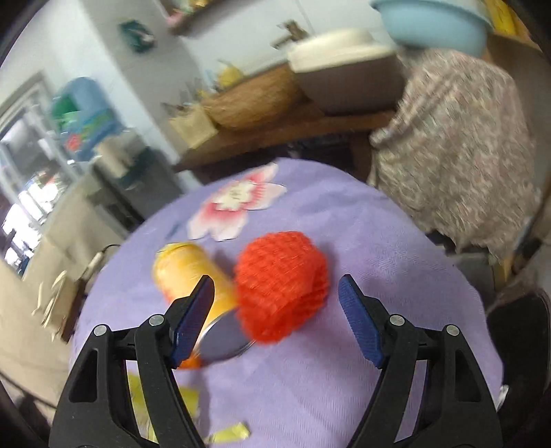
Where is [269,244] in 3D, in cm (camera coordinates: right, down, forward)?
(-0.5, 1.4, 13.9)

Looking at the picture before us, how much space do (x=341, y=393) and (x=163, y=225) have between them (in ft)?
1.30

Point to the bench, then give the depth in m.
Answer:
(379, 248), 0.167 m

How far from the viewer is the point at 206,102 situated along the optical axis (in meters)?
0.55

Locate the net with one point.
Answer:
(281,286)

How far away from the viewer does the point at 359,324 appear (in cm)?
8.3

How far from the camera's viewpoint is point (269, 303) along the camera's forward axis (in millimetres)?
115

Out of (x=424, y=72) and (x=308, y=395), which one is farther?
(x=424, y=72)

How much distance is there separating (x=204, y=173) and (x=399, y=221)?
2.418ft

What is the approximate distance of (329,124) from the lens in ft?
1.40

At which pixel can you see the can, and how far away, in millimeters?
[193,272], 170 millimeters

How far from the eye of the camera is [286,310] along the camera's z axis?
11.7 centimetres

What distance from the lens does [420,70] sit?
0.28 m

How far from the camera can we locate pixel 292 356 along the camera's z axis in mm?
147

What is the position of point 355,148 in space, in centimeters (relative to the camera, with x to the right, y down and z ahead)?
(19.5, -18.4, 47.8)

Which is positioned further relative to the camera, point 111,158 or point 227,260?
point 111,158

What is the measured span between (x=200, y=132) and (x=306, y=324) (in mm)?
821

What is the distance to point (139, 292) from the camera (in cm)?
27.6

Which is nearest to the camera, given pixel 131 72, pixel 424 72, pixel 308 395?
pixel 308 395

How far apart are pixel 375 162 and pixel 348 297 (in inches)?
18.73
